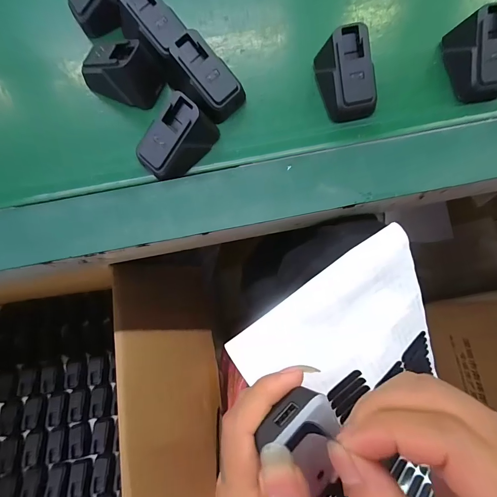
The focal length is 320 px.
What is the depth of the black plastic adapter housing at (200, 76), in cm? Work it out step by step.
Edge pixels: (172, 43), (233, 113)
Actual size: about 7.9 cm
Apparent size = sqrt((233 - 172)^2 + (113 - 43)^2) = 93 px
Distance from the camera = focal length * actual size / apparent size = 320 * 7.9 / 93 = 27.2 cm
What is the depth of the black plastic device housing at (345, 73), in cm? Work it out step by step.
Edge pixels: (337, 27), (352, 120)
Actual size: about 8.1 cm
Apparent size = sqrt((352 - 337)^2 + (120 - 27)^2) = 94 px
Distance from the camera = focal length * actual size / apparent size = 320 * 8.1 / 94 = 27.6 cm
